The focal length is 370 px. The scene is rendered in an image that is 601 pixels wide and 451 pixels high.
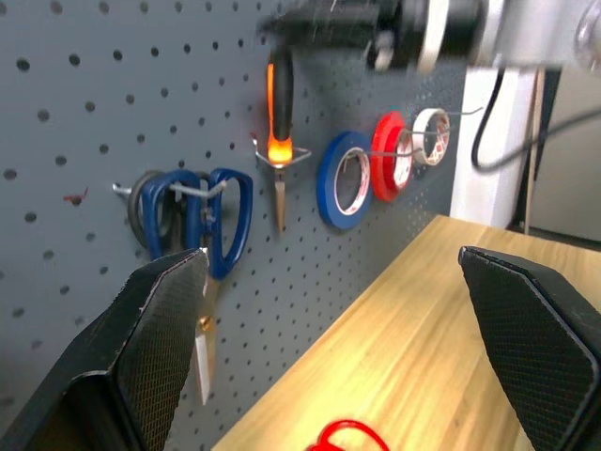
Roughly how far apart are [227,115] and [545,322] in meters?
0.257

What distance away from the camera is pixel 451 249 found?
623 mm

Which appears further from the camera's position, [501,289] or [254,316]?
[254,316]

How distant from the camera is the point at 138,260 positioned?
0.818 feet

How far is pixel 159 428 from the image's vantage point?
0.228 ft

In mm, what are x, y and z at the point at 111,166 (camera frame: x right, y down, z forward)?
(-114, -37, 220)

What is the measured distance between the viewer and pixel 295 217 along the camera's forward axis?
37.1 cm

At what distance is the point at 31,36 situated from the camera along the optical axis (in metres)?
0.179

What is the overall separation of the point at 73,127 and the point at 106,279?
9.6 cm

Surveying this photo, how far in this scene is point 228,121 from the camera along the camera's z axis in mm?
282

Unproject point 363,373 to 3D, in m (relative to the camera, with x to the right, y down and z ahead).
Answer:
(0.071, 0.165, 0.417)

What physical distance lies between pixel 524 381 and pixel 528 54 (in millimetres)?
227

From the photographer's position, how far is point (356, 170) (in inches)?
17.11

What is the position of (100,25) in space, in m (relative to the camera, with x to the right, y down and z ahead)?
(-0.111, -0.111, 0.200)

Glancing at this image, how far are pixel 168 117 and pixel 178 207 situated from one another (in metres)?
0.061

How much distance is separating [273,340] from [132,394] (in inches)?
13.58

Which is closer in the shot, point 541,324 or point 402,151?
point 541,324

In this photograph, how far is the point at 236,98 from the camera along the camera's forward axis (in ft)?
0.922

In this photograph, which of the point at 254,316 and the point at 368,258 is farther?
the point at 368,258

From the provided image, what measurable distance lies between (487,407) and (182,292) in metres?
0.400

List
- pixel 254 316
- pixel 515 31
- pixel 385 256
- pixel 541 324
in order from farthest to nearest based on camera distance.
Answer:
pixel 385 256
pixel 254 316
pixel 515 31
pixel 541 324

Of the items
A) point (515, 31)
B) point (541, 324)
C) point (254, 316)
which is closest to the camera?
point (541, 324)

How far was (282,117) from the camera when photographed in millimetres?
282
